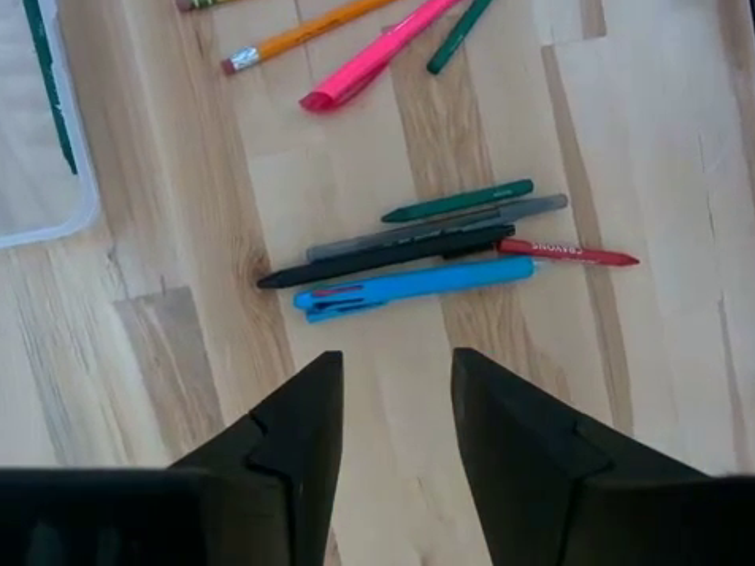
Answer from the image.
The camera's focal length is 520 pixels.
- If the two objects switched spots, which would shift left in the camera's view, the light blue pen at [335, 302] or the green pen at [457, 35]?
- The green pen
- Putting the green pen at [457, 35] and the light blue pen at [335, 302] in a lunchbox without changing their sideways order in the image, on which side does the green pen at [457, 35] end up: right or left?
- Right
